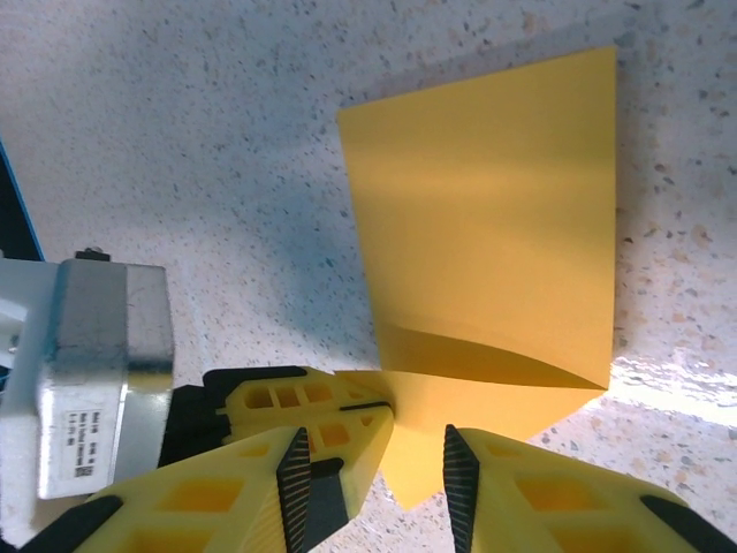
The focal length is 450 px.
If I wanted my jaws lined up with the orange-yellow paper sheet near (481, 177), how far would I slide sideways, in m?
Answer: 0.034 to the right
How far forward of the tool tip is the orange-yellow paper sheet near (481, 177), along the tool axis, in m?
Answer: 0.076
